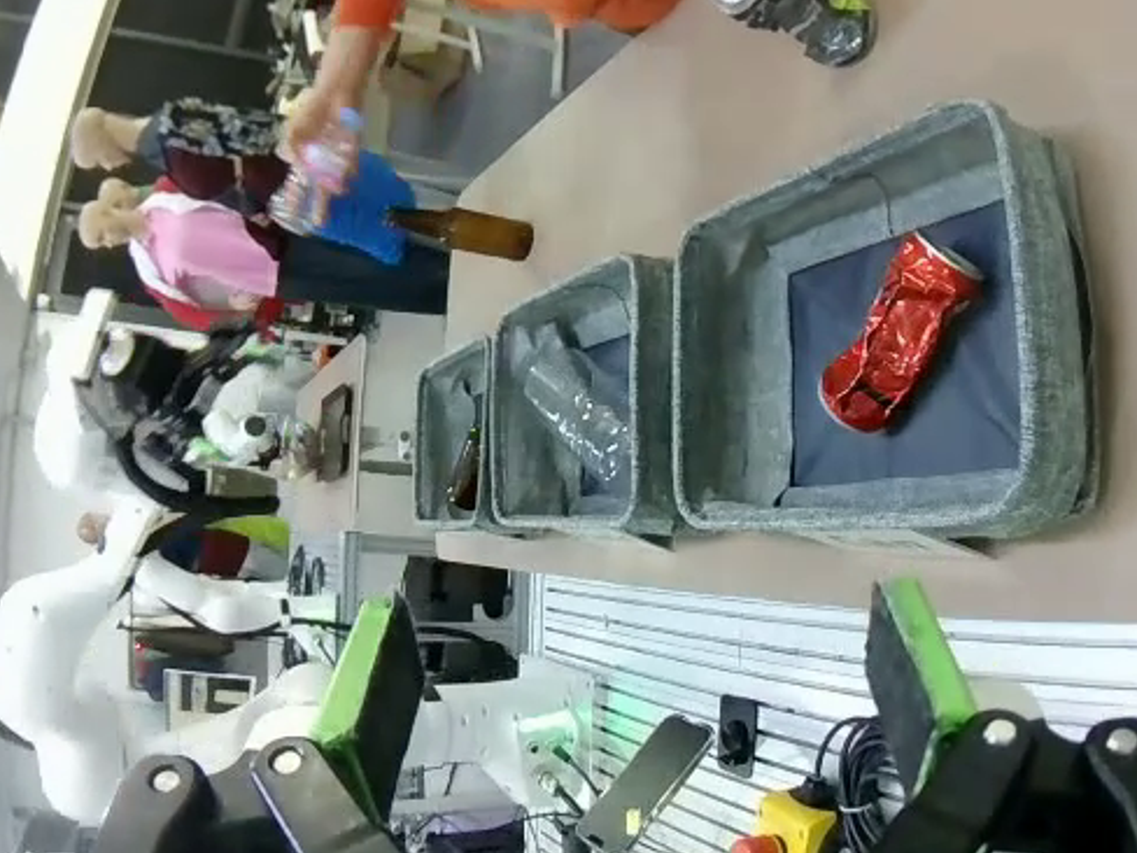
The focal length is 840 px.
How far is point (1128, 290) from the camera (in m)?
0.39
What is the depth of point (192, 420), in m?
0.68
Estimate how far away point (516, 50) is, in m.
3.33
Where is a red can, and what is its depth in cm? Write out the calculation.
Location: (928, 287)
Edge pixels: (866, 319), (930, 357)
Size in the image = √((930 − 866)² + (357 − 319)²) = 74 px
True size ≈ 4.5 cm
Distance from the camera = focal length × true size ÷ size in the image = 840 × 4.5 ÷ 74 = 51.1 cm
